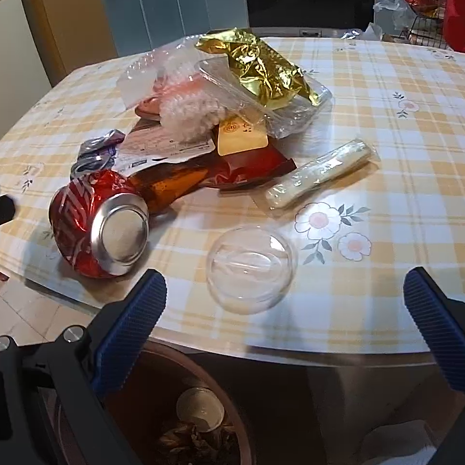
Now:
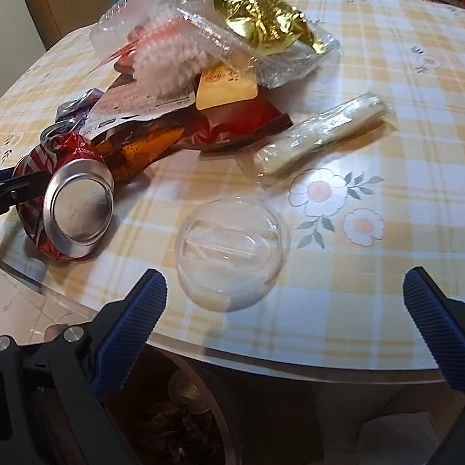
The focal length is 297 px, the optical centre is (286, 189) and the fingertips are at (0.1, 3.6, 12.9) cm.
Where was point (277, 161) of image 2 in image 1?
[285, 197]
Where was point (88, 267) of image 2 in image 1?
[125, 284]
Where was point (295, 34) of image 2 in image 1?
[295, 89]
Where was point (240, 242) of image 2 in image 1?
[258, 261]
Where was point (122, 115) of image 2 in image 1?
[152, 157]
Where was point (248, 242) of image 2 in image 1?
[264, 260]
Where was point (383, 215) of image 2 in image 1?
[370, 237]
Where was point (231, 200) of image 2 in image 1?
[249, 229]
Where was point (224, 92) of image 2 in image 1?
[240, 141]
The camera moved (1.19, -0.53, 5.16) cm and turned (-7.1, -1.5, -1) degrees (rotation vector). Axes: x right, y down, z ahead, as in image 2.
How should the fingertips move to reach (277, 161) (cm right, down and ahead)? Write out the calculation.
Same point in image 1: (285, 197)
Lens distortion: small
Corrected for the turn = (285, 197) rotated by (7.1, 1.5, 1) degrees = (293, 160)
Disparity in x = 293 - 277 = 16 px
Pixels from centre = 293 - 286 = 7 px
Depth = (focal length * move right - pixels from centre * move ahead) / disparity = (297 * 1.19 - 7 * 5.16) / 16 = (353.43 - 36.12) / 16 = 317.31 / 16 = 19.8 cm
Right of the camera = (x - centre x) * depth / focal length = (277 - 286) * 19.8 / 297 = -0.6 cm
Down from the camera = (y - centre y) * depth / focal length = (161 - 189) * 19.8 / 297 = -1.9 cm
From the fingertips = (right, down, depth) - fingertips = (-0.6, -1.9, 19.8) - (0.1, 3.6, 12.9) = (-0.7, -5.5, 6.9) cm
Between the fingers? no
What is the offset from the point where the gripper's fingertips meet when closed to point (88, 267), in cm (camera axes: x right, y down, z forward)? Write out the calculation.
Same point in image 1: (125, 284)
Lens distortion: too large to triangulate
Depth ~ 17.2 cm
Right of the camera ~ -14.1 cm
Down from the camera ~ 5.5 cm
From the fingertips = (right, down, depth) - fingertips = (-14.1, 5.5, 17.2) - (0.1, 3.6, 12.9) = (-14.2, 1.9, 4.3) cm
Between the fingers? no
